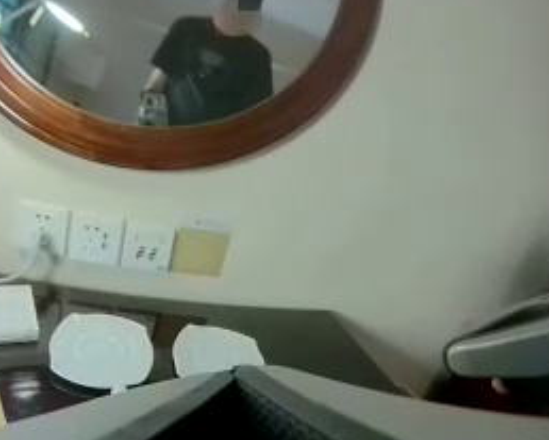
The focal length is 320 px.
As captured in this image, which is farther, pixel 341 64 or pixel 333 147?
pixel 333 147

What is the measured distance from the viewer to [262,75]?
523 mm

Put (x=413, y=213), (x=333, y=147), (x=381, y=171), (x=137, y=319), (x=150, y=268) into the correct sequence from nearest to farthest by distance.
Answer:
1. (x=137, y=319)
2. (x=150, y=268)
3. (x=333, y=147)
4. (x=381, y=171)
5. (x=413, y=213)

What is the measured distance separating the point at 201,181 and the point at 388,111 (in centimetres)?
42.0

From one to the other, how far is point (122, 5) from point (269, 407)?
1.799 feet

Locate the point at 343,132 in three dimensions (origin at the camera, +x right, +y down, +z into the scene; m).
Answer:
(0.140, -0.174, 0.630)

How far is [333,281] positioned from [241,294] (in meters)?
0.221

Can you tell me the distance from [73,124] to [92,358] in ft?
1.138

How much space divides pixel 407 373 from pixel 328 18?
3.530 ft

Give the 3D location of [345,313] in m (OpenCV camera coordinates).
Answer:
(0.181, 0.235, 0.796)

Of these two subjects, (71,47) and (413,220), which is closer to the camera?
(71,47)

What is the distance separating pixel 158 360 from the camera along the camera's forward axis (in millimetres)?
430

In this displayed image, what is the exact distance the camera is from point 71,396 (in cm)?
31.2

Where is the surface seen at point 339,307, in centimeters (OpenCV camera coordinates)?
(16.1, 21.4, 78.0)

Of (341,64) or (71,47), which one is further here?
(341,64)

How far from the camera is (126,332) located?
1.449ft

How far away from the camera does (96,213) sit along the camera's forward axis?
0.498 meters

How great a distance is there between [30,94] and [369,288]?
0.816 meters

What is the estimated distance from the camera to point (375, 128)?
25.78 inches

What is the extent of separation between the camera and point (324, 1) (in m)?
0.523

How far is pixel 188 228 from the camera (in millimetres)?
572

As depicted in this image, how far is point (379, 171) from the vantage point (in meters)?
0.694

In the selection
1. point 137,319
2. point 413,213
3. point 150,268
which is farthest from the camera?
point 413,213
